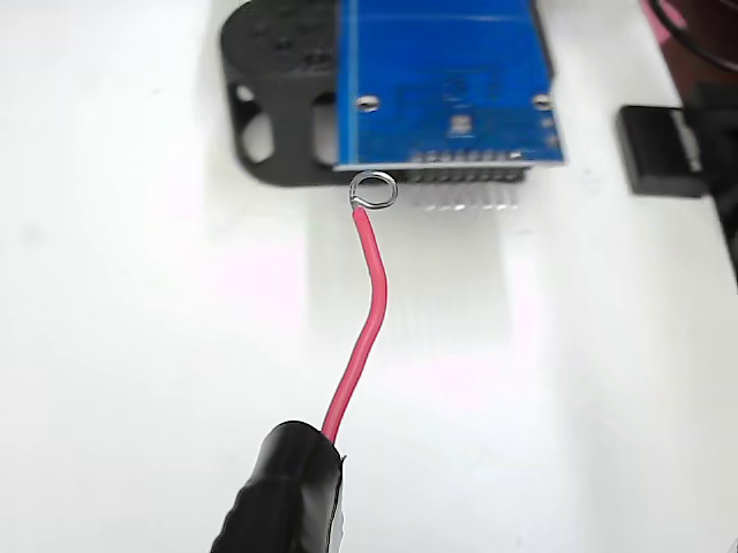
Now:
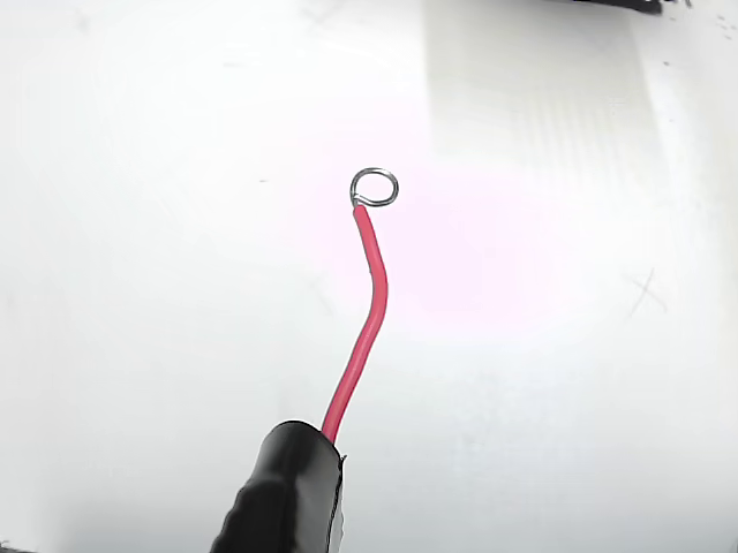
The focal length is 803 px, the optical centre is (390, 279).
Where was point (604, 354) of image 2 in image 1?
[458, 501]
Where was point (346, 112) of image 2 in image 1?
[244, 316]
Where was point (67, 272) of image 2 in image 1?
[43, 458]
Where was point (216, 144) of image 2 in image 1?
[145, 350]
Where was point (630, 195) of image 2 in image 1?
[483, 363]
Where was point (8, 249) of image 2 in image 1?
out of view
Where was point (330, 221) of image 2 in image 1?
[236, 412]
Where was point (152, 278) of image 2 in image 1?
[107, 462]
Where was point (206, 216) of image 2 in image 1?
[143, 411]
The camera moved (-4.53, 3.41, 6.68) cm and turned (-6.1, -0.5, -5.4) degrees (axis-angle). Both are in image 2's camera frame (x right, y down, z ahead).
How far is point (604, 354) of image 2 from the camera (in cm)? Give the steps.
Same point in image 1: (458, 501)
Lens distortion: too large to triangulate
Estimated depth ≈ 24.6 cm
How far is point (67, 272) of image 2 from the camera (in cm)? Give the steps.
Same point in image 1: (43, 458)
Lens distortion: too large to triangulate
Estimated depth ≈ 25.2 cm
